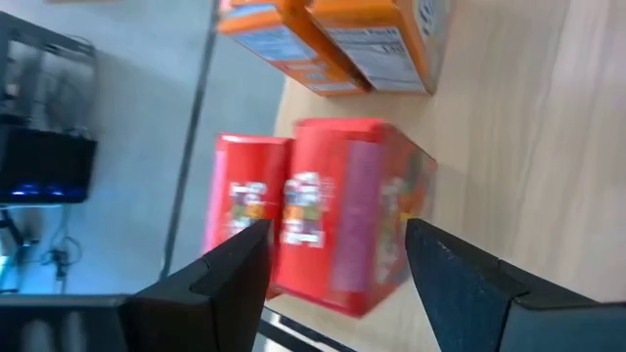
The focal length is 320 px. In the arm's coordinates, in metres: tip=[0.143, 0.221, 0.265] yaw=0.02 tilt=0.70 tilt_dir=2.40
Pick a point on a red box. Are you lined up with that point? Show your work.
Red box: pixel (359, 186)
Going straight down, the gripper lands at: (345, 233)
Error right in the picture ≈ 0.005 m
Error up in the picture ≈ 0.016 m
Picture right, in the arm's axes = (cos(yaw), sin(yaw)) = (cos(0.02), sin(0.02)) = (1.000, 0.020)
Picture up, in the arm's axes = (-sin(yaw), cos(yaw)) = (-0.020, 1.000)
Move = error right * picture right + error up * picture up = 0.005 * (1.000, 0.020) + 0.016 * (-0.020, 1.000) = (0.005, 0.016) m
New position = tip + move = (0.143, 0.221) + (0.005, 0.016) = (0.148, 0.237) m
Length of the move = sqrt(0.005^2 + 0.016^2) = 0.017 m
Lined up (within 0.02 m)? 0.017 < 0.02, so yes
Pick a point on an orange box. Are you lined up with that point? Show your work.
Orange box: pixel (389, 32)
Going straight down, the gripper lands at: (345, 233)
Error right in the picture ≈ 0.009 m
Error up in the picture ≈ 0.087 m
Picture right, in the arm's axes = (cos(yaw), sin(yaw)) = (cos(0.02), sin(0.02)) = (1.000, 0.020)
Picture up, in the arm's axes = (-sin(yaw), cos(yaw)) = (-0.020, 1.000)
Move = error right * picture right + error up * picture up = 0.009 * (1.000, 0.020) + 0.087 * (-0.020, 1.000) = (0.007, 0.087) m
New position = tip + move = (0.143, 0.221) + (0.007, 0.087) = (0.150, 0.308) m
Length of the move = sqrt(0.007^2 + 0.087^2) = 0.087 m
Lined up (within 0.02 m)? 0.087 >= 0.02, so no
